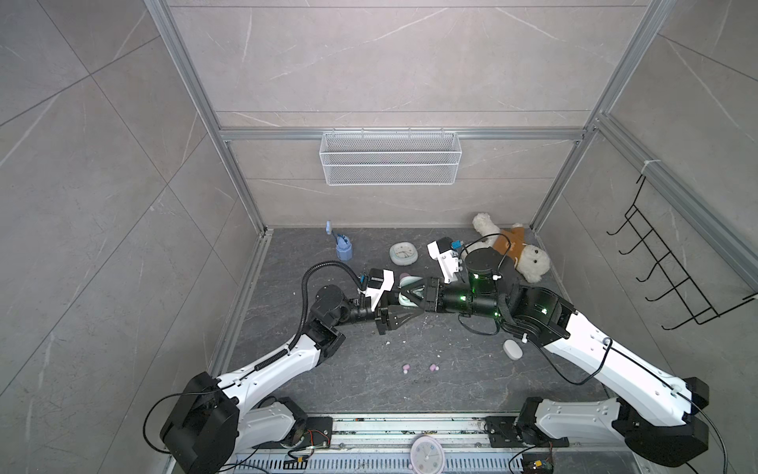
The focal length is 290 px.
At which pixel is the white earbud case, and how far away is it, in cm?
(511, 350), 86.4 cm
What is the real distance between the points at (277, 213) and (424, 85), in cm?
75.7
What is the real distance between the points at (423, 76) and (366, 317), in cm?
68.2
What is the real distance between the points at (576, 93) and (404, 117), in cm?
51.5
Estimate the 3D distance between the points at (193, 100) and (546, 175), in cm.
118.7
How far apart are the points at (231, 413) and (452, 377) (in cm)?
61.7
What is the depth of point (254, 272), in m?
1.108
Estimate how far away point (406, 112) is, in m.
0.886
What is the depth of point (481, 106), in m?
0.883
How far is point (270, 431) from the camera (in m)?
0.580
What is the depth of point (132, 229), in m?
0.637
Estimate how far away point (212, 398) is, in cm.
45.7
